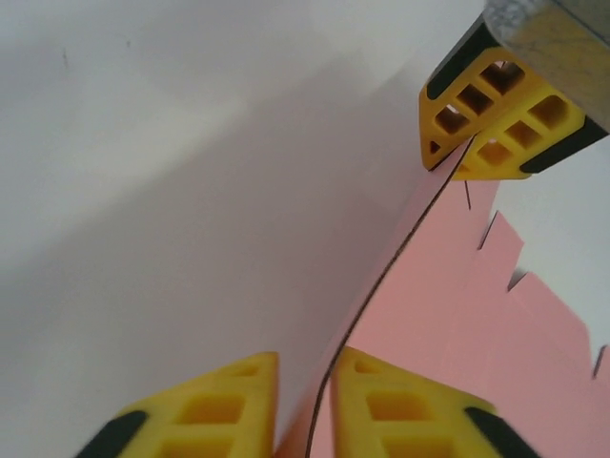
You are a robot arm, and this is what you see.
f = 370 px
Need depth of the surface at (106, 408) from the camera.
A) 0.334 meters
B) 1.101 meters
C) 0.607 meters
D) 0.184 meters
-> D)
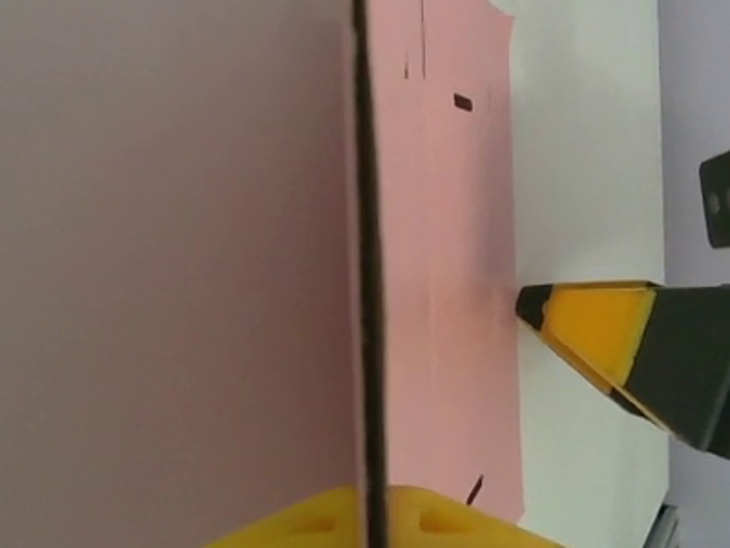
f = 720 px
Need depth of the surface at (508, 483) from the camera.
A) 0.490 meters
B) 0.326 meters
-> B)
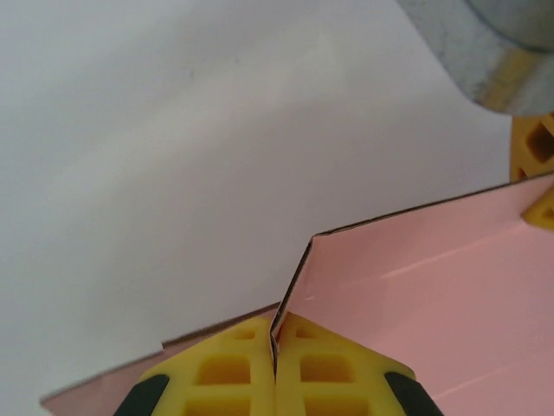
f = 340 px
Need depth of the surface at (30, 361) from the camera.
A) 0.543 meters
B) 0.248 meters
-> B)
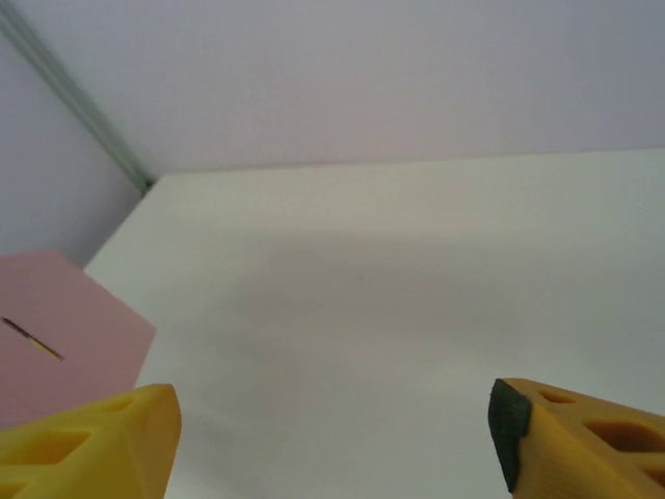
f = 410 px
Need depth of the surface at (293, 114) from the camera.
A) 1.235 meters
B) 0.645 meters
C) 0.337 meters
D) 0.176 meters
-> B)
